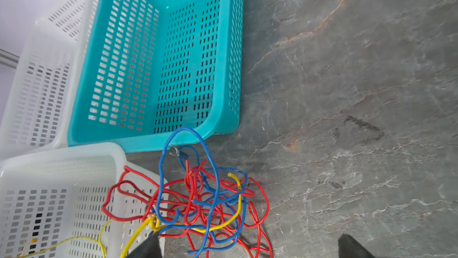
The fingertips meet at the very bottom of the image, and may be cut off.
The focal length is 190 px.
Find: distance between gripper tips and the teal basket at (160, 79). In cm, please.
36.4cm
